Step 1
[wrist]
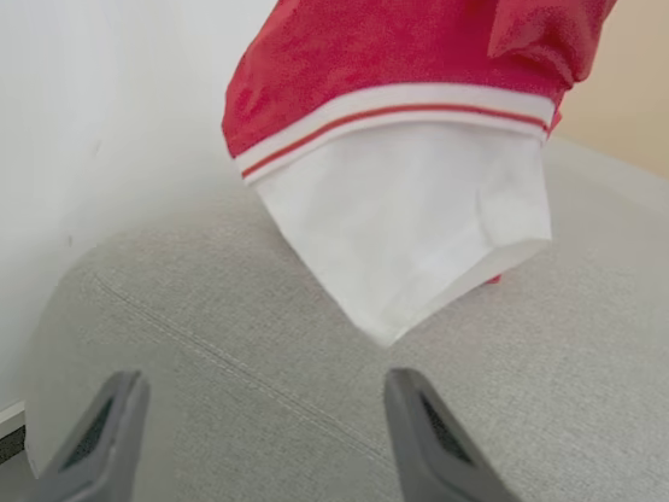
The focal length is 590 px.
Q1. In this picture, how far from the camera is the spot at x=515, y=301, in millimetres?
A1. 499

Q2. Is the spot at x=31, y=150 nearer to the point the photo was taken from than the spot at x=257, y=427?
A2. no

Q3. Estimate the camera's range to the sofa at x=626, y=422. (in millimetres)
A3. 408

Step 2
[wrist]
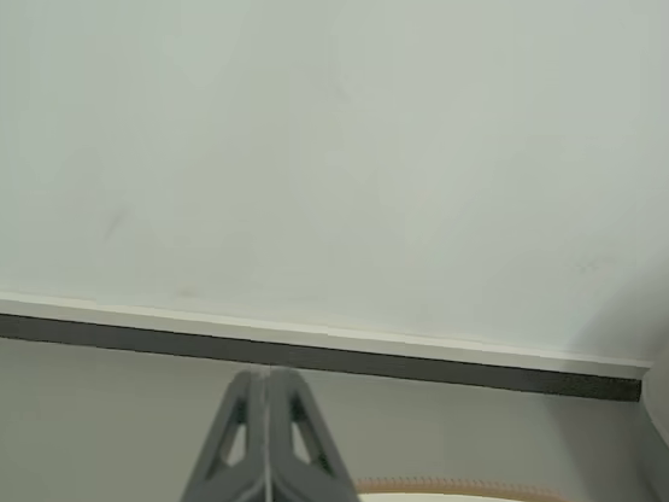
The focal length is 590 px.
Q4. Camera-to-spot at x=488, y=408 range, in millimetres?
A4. 812

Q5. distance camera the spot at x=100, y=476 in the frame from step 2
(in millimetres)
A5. 574

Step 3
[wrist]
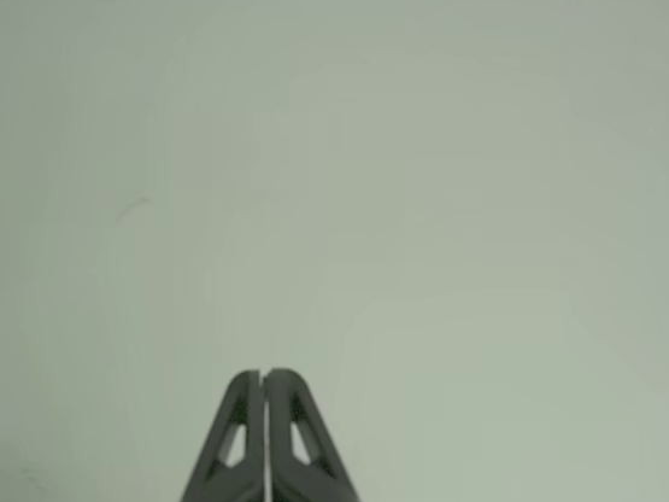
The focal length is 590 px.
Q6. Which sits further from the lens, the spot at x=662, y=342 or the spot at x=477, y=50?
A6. spot at x=662, y=342

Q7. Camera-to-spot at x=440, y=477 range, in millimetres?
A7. 716

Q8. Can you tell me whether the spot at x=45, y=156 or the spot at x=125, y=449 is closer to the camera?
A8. spot at x=45, y=156

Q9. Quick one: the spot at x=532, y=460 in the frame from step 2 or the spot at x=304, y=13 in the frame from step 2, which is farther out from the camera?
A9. spot at x=532, y=460 in the frame from step 2

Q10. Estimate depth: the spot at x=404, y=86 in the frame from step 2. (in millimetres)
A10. 621

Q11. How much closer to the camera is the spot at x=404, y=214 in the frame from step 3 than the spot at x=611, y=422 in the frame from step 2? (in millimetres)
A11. 249

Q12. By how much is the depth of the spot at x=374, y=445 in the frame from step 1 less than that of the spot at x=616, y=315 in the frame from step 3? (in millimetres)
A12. 292

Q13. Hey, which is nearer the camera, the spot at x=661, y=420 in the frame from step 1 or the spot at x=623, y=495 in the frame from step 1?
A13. spot at x=623, y=495 in the frame from step 1

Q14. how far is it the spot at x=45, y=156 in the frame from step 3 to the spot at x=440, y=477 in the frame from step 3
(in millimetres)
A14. 573

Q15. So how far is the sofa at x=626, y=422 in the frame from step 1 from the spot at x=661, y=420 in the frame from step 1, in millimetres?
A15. 33

